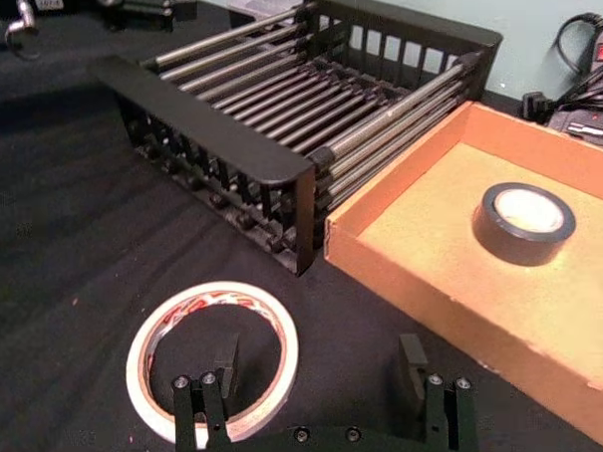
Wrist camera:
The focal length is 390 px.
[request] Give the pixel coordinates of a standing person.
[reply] no standing person in this image
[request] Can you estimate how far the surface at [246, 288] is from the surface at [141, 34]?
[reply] roughly 0.518 meters
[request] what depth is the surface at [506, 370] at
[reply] roughly 0.205 meters
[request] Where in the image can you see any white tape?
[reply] [220, 296]
